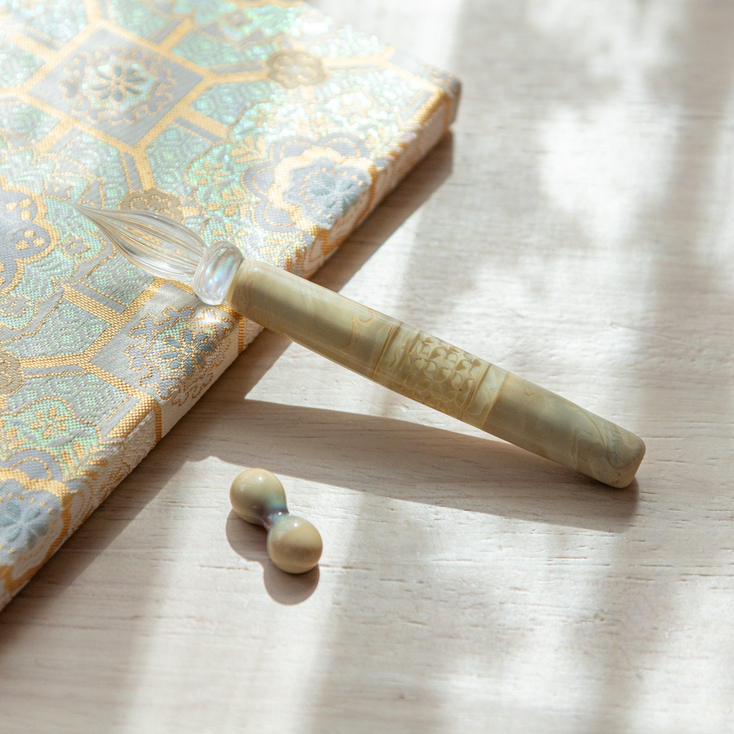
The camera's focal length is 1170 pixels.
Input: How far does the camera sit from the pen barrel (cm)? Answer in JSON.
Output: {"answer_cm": 23.4}
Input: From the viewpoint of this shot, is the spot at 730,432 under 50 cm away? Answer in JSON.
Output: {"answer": true}
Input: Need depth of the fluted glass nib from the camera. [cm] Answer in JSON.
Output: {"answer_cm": 25.0}
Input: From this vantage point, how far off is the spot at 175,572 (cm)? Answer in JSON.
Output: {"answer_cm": 22.6}
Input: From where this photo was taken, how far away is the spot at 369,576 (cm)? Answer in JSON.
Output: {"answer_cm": 22.7}
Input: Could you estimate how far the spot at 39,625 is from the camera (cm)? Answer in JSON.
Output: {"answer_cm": 21.9}
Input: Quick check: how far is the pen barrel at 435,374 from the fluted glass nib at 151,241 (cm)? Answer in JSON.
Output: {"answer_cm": 6.8}
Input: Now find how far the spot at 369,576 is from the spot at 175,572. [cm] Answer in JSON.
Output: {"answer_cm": 3.7}
